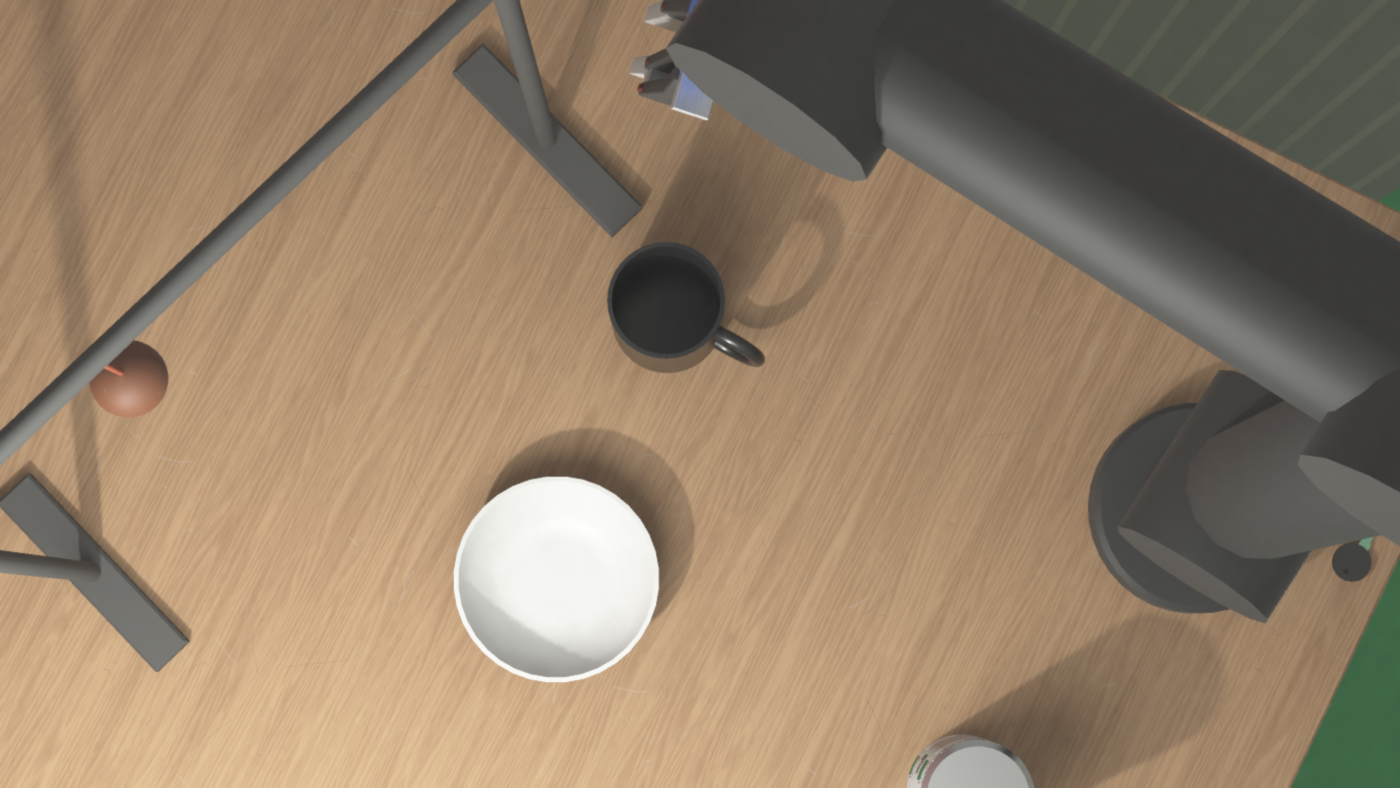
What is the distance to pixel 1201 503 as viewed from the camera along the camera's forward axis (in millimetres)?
1538

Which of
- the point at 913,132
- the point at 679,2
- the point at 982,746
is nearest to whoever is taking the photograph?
the point at 913,132

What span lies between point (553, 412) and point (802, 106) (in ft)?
2.28

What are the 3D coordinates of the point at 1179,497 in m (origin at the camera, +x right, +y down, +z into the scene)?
(0.292, 0.063, 1.581)

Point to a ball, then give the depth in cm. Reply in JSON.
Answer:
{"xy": [134, 382], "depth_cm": 140.6}

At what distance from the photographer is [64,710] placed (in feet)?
5.82

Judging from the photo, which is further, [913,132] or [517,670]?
[517,670]

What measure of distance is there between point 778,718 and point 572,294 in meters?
0.32

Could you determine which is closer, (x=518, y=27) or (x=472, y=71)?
(x=518, y=27)

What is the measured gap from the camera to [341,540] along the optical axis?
178.4cm

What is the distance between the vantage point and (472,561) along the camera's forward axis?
1761 mm

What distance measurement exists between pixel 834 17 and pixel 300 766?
0.83m

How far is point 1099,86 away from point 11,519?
37.18 inches

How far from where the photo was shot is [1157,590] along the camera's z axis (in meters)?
1.75

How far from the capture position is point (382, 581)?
5.844ft

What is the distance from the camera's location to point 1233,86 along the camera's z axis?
8.130 ft

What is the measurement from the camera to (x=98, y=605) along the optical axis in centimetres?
176.7

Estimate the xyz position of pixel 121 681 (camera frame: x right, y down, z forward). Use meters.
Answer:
(-0.395, 0.196, 1.774)

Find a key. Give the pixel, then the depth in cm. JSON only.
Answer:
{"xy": [1352, 560], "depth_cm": 178.1}
